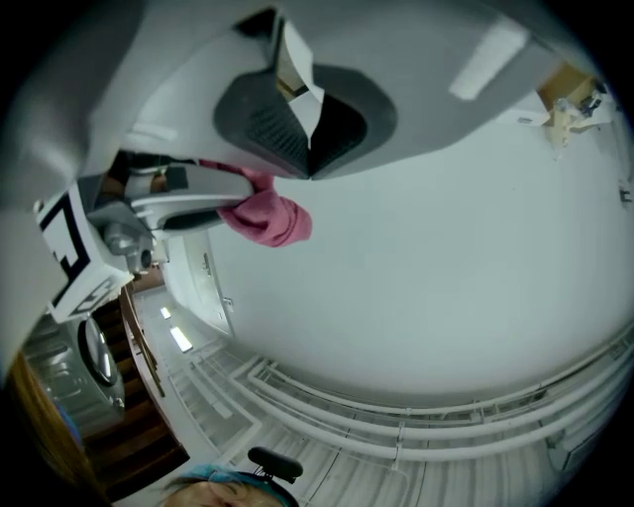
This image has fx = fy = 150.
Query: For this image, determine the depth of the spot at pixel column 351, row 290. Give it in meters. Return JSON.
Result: {"estimate_m": 0.95}
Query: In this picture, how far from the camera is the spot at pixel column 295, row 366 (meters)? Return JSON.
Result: {"estimate_m": 1.38}
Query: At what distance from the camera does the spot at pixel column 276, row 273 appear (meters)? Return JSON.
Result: {"estimate_m": 1.26}
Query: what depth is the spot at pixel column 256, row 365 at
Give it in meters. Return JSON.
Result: {"estimate_m": 1.59}
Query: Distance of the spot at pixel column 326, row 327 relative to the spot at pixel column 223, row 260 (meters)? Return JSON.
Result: {"estimate_m": 1.46}
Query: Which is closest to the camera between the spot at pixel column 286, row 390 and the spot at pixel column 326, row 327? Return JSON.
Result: {"estimate": "spot at pixel column 326, row 327"}
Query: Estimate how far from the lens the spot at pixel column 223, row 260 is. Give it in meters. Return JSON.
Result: {"estimate_m": 1.70}
